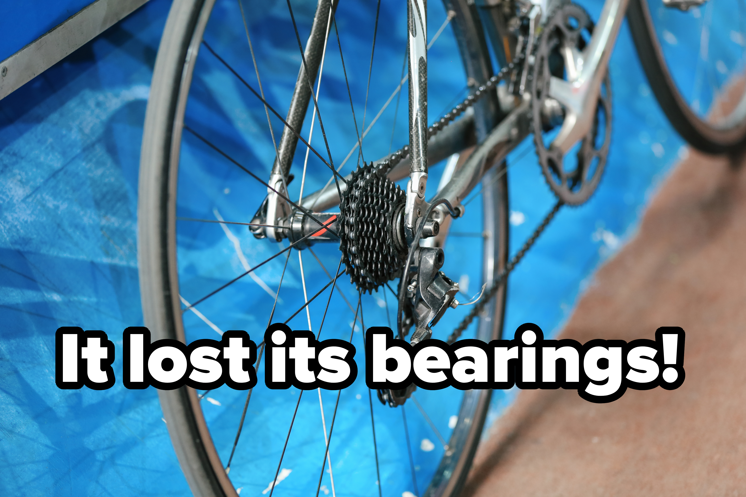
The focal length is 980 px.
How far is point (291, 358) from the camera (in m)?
0.973
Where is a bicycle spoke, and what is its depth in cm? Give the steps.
Location: (256, 369)
Edge pixels: (227, 471), (289, 252)
Size in the image = sqrt((289 - 227)**2 + (471 - 252)**2) = 228 px
True size ~ 21.0 cm
Depth = focal length * true size / size in the image = 980 * 21.0 / 228 = 90.3 cm
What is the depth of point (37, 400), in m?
0.920
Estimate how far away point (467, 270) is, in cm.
139.5
